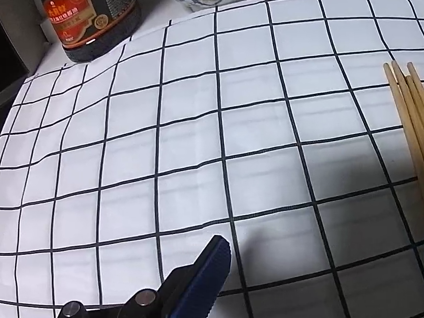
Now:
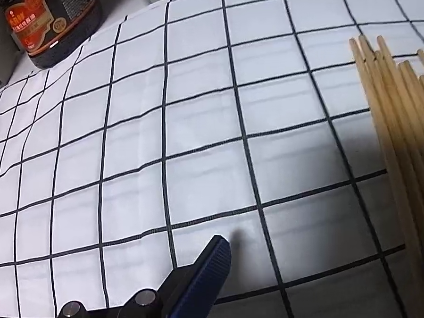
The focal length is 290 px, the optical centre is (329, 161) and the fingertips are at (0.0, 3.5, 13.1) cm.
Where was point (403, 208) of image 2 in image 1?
out of view
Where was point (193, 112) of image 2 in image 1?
[249, 119]
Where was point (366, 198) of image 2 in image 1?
[401, 199]
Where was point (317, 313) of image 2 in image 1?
[362, 292]
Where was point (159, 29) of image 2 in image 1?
[209, 38]
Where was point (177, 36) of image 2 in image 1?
[227, 47]
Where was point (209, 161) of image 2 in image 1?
[268, 162]
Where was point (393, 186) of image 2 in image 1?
[423, 190]
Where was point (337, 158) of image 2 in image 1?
[377, 166]
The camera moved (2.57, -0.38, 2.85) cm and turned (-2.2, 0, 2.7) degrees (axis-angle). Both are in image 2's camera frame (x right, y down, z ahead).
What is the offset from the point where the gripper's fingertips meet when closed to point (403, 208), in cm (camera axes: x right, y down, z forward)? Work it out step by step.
Match in image 1: out of view, so can't triangulate
Estimated depth: about 13.8 cm
Right of the camera = (x - centre x) * depth / focal length = (403 - 329) * 13.8 / 290 = 3.5 cm
Down from the camera = (y - centre y) * depth / focal length = (208 - 161) * 13.8 / 290 = 2.2 cm
From the fingertips = (right, down, depth) - fingertips = (3.5, 2.2, 13.8) - (0.0, 3.5, 13.1) = (3.5, -1.3, 0.7) cm
Is that point where the fingertips would close? maybe
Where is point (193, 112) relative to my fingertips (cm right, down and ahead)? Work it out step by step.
Match in image 1: (249, 119)
Lens distortion: too large to triangulate
Estimated depth: about 15.5 cm
Right of the camera: about -8.0 cm
Down from the camera: about -2.8 cm
From the fingertips = (right, down, depth) - fingertips = (-8.0, -2.8, 15.5) - (0.0, 3.5, 13.1) = (-8.0, -6.3, 2.4) cm
Is that point where the fingertips would close? no
